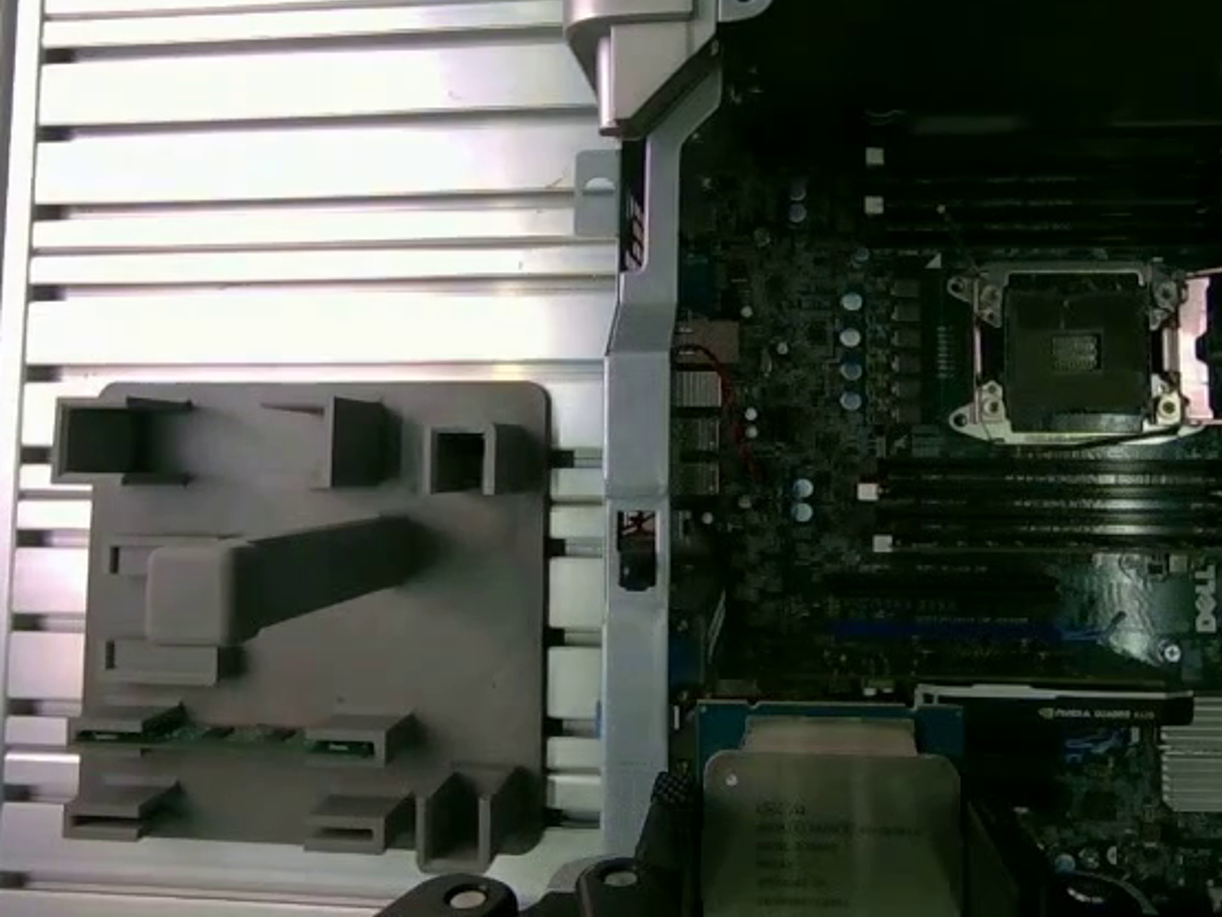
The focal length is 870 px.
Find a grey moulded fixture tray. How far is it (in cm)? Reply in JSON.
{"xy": [319, 555], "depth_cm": 30.8}
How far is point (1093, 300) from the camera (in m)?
0.349
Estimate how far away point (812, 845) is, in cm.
14.0
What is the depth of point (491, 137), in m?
0.396
